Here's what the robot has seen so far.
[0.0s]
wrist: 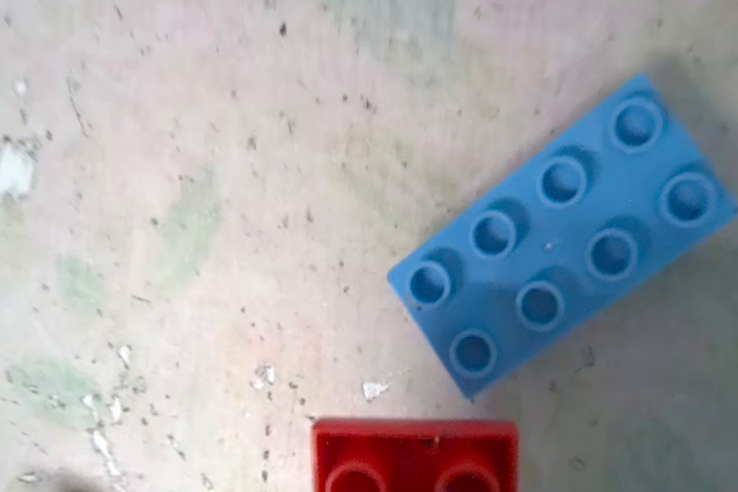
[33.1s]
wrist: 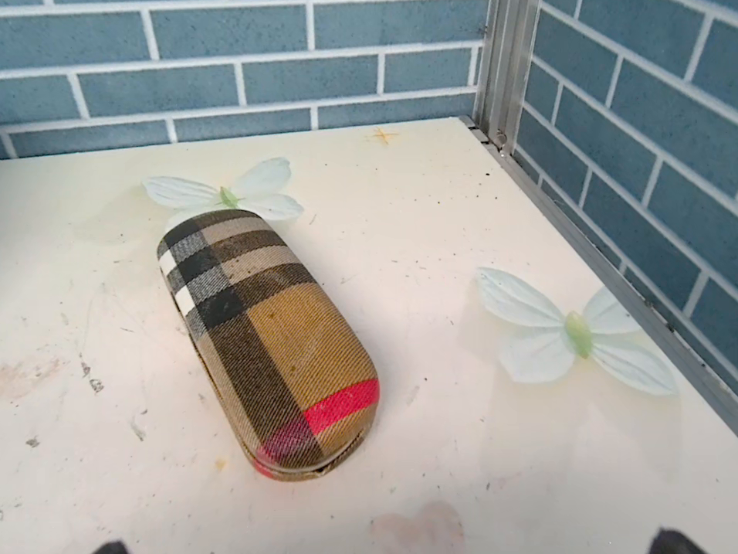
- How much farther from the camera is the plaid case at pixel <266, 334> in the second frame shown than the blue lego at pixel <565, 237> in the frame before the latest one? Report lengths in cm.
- 12.6 centimeters
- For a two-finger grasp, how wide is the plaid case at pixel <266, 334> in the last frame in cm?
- ~6.1 centimeters
